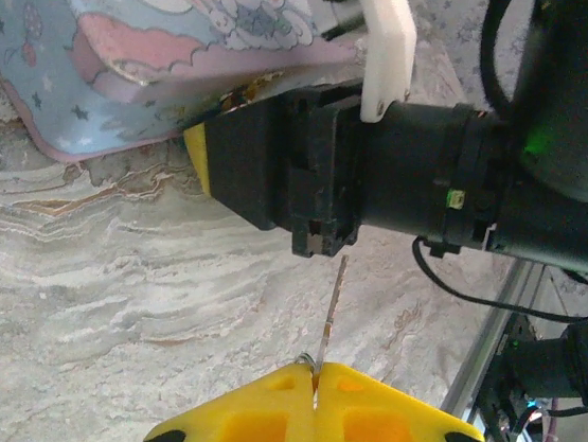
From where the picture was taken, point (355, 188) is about 17.0 centimeters away.
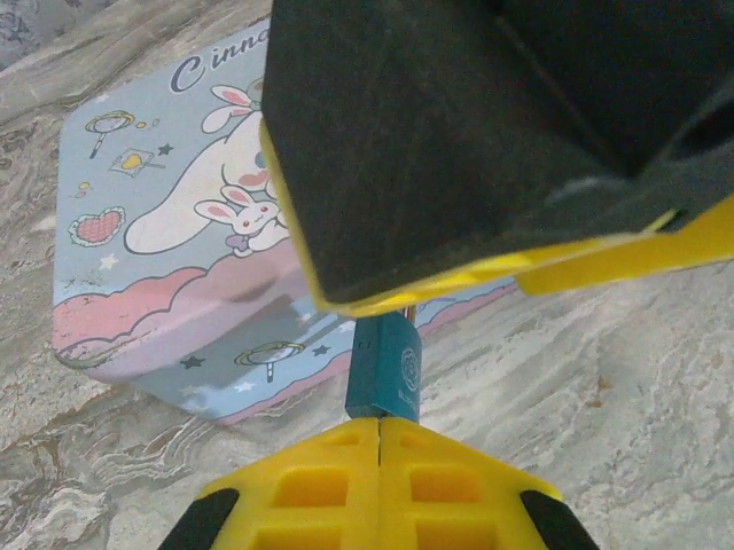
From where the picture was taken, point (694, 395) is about 14.5 centimeters away.
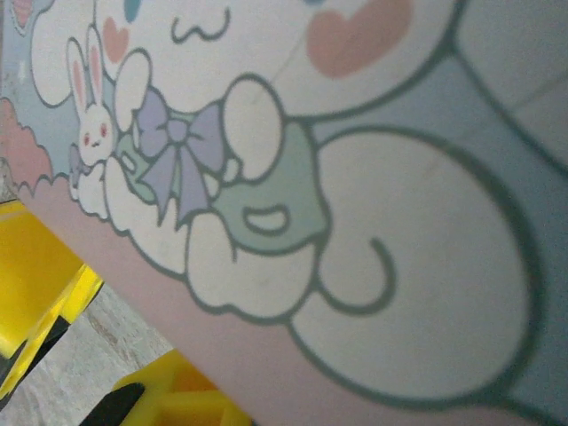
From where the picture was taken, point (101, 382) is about 24.5 centimeters away.
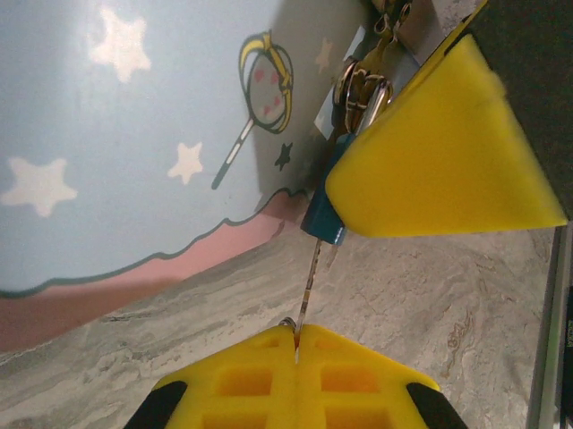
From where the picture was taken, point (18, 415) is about 11.6 centimeters away.
